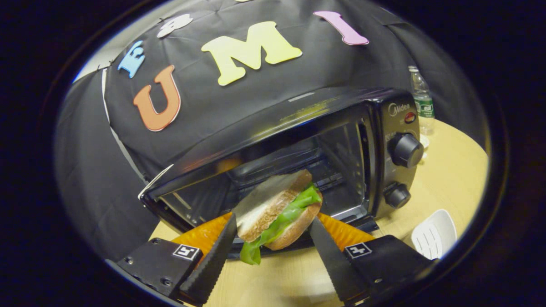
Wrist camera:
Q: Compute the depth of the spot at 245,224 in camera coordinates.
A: About 12.6 cm.
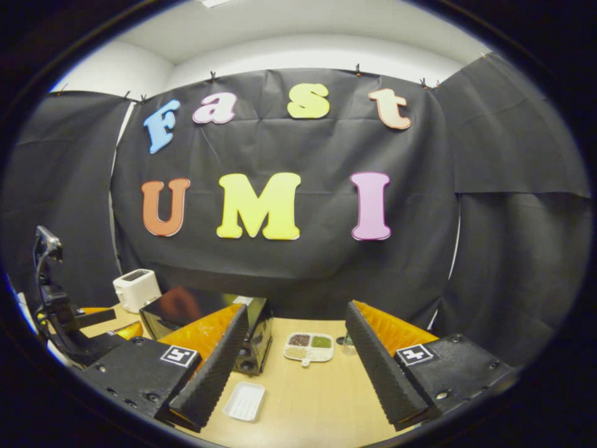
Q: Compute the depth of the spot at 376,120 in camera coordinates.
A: About 73.1 cm.
